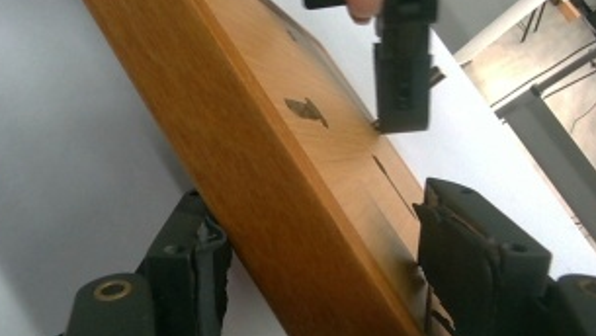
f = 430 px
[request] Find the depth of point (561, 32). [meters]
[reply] 4.583 meters.
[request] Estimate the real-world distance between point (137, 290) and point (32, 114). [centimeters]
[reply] 10.6 centimeters.
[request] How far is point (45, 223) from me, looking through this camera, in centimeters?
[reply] 12.6 centimeters.
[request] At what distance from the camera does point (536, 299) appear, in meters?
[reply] 0.069 meters.
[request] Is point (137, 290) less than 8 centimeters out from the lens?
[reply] Yes.
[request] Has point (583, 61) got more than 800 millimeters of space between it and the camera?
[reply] Yes.
